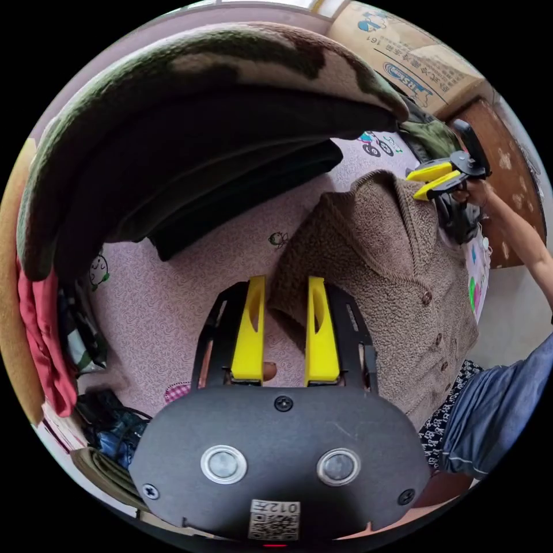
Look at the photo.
the surface at <169, 261> observed depth: 14.0 cm.
the surface at <183, 250> z distance from camera: 14.0 cm.
dist the surface at <183, 250> to the surface at <169, 261>: 2.0 cm.
